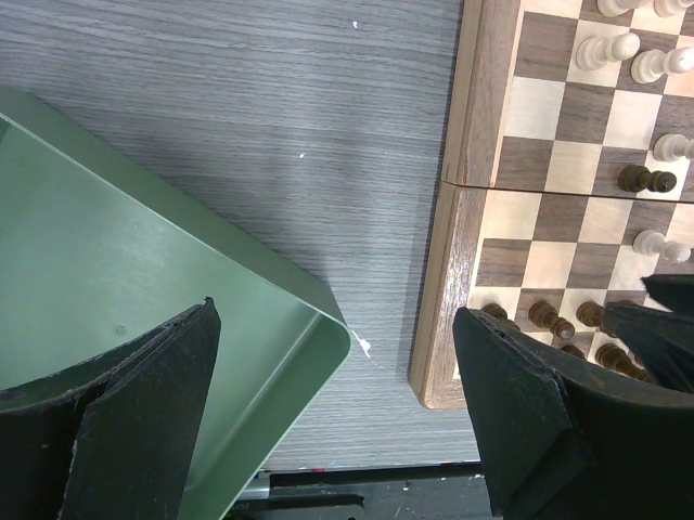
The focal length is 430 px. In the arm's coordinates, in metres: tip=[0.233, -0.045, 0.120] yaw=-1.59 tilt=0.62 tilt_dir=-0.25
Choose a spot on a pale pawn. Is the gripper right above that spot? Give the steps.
Pale pawn: at (596, 51)
Where the gripper would land: (310, 244)
Error right in the image ~ 0.140 m
Error up in the image ~ 0.103 m
Image right, in the arm's axes = (cos(yaw), sin(yaw)) = (cos(-1.59), sin(-1.59)) = (-0.019, -1.000)
Image up, in the arm's axes = (-sin(yaw), cos(yaw)) = (1.000, -0.019)
Move = error right * image right + error up * image up = 0.140 * (-0.019, -1.000) + 0.103 * (1.000, -0.019) = (0.100, -0.142) m
Goal = tip + move = (0.233, -0.045) + (0.100, -0.142) = (0.333, -0.187) m
Distance to move = sqrt(0.100**2 + (-0.142)**2) = 0.174 m
Lined up (within 0.02 m)? 0.174 >= 0.02, so no
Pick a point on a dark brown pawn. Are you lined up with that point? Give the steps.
Dark brown pawn: at (543, 314)
Where the gripper would land: (310, 244)
Error right in the image ~ 0.137 m
Error up in the image ~ -0.041 m
Image right, in the arm's axes = (cos(yaw), sin(yaw)) = (cos(-1.59), sin(-1.59)) = (-0.019, -1.000)
Image up, in the arm's axes = (-sin(yaw), cos(yaw)) = (1.000, -0.019)
Move = error right * image right + error up * image up = 0.137 * (-0.019, -1.000) + (-0.041) * (1.000, -0.019) = (-0.044, -0.136) m
Goal = tip + move = (0.233, -0.045) + (-0.044, -0.136) = (0.189, -0.181) m
Distance to move = sqrt((-0.044)**2 + (-0.136)**2) = 0.143 m
Lined up (within 0.02 m)? 0.143 >= 0.02, so no
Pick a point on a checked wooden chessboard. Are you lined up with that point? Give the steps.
Checked wooden chessboard: at (538, 222)
Where the gripper would land: (310, 244)
Error right in the image ~ 0.129 m
Error up in the image ~ 0.014 m
Image right, in the arm's axes = (cos(yaw), sin(yaw)) = (cos(-1.59), sin(-1.59)) = (-0.019, -1.000)
Image up, in the arm's axes = (-sin(yaw), cos(yaw)) = (1.000, -0.019)
Move = error right * image right + error up * image up = 0.129 * (-0.019, -1.000) + 0.014 * (1.000, -0.019) = (0.012, -0.129) m
Goal = tip + move = (0.233, -0.045) + (0.012, -0.129) = (0.245, -0.174) m
Distance to move = sqrt(0.012**2 + (-0.129)**2) = 0.130 m
Lined up (within 0.02 m)? 0.130 >= 0.02, so no
